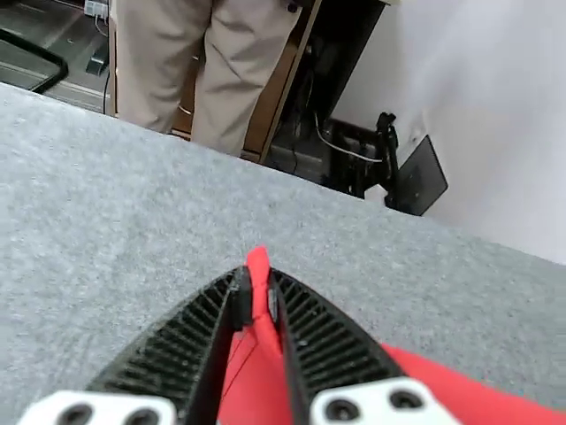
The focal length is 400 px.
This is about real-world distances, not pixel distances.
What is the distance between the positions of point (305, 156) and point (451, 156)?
52.2 centimetres

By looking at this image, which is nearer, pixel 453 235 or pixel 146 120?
pixel 453 235

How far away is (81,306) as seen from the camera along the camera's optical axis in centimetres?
41.0

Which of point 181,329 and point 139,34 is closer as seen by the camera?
point 181,329

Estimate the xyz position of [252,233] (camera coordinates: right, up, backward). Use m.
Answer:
(-0.027, -0.033, -0.519)

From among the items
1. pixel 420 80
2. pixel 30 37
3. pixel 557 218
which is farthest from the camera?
pixel 30 37

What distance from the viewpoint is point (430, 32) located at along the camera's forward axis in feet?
4.026

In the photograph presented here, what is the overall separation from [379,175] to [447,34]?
463 millimetres

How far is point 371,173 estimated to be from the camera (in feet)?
4.612

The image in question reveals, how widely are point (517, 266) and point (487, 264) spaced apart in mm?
50

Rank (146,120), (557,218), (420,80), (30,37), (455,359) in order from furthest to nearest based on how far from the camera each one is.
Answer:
(30,37) > (420,80) > (146,120) > (557,218) > (455,359)

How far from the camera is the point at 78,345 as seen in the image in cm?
38.5

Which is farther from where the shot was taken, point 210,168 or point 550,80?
point 550,80

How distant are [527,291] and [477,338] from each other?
0.132m

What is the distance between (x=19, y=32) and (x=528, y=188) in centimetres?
176.3

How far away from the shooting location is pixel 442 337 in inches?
18.93

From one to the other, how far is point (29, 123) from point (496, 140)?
0.943m

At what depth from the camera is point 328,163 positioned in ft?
4.779

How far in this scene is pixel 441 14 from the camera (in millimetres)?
1180

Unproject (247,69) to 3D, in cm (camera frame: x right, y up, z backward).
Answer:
(-5.7, 30.0, -87.6)

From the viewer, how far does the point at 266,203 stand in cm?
55.8

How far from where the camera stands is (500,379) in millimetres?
462

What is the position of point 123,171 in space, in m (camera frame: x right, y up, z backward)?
(-0.201, 0.049, -0.540)
